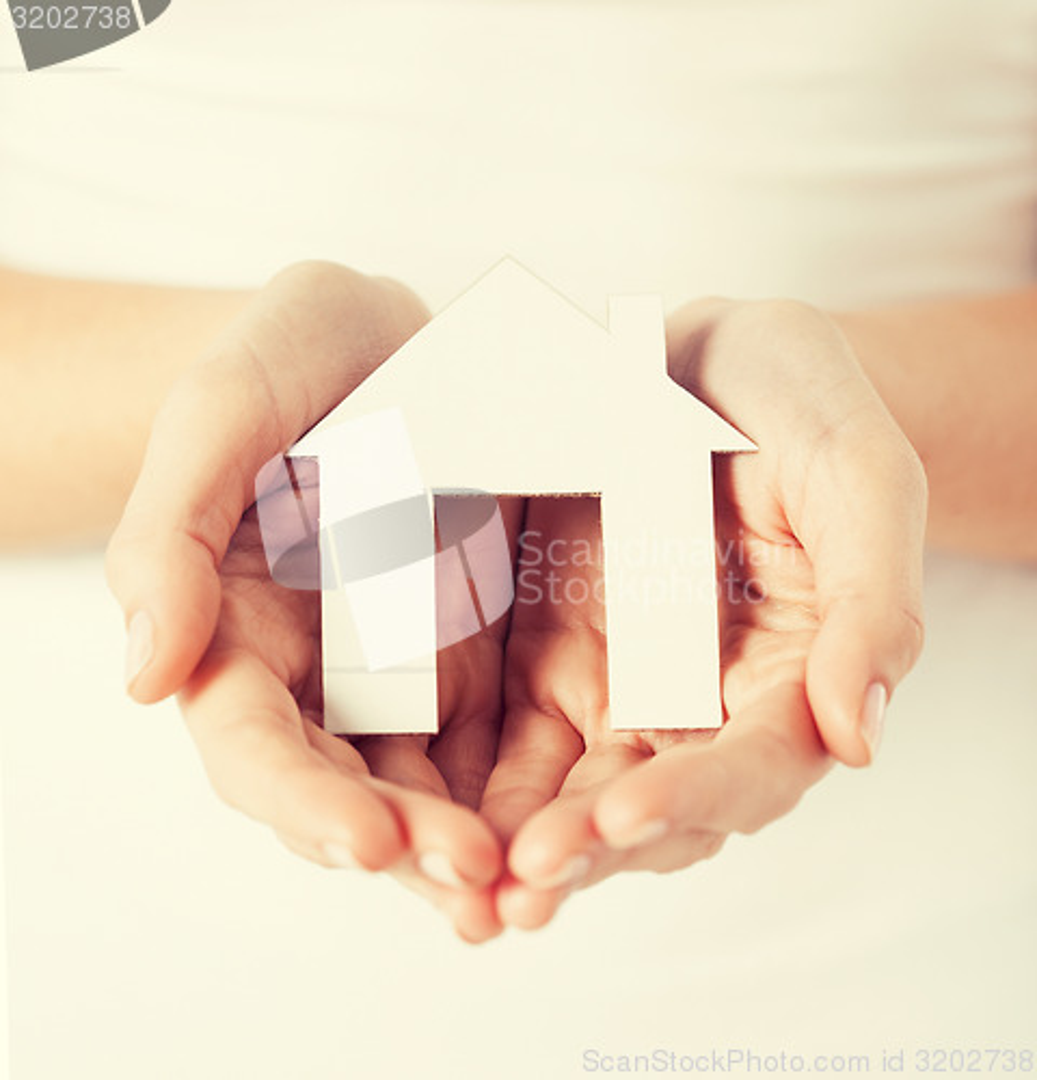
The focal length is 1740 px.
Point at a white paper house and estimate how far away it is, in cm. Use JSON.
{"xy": [528, 441], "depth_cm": 36.1}
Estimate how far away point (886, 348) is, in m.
0.43
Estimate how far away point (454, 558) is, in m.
0.39
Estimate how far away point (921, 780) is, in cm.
45.8
